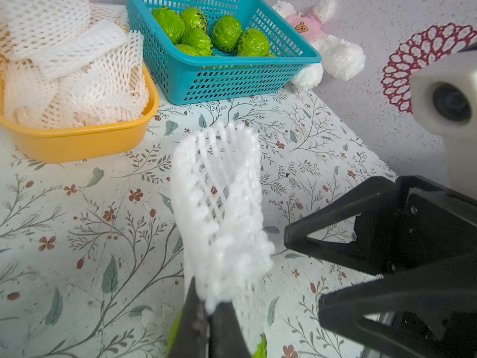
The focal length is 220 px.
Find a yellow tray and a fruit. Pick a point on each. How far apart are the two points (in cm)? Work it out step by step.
Yellow tray: pixel (61, 145), depth ≈ 22.4 cm
Fruit: pixel (227, 30), depth ≈ 49.1 cm
Offset across the image ≈ 31.4 cm
Depth offset = 49.1 - 22.4 = 26.7 cm
Straight-line distance = √(offset across the image² + depth offset²) = √(31.4² + 26.7²) = 41.2 cm
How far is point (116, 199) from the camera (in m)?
0.252
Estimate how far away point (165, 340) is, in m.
0.198
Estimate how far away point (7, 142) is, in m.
0.245
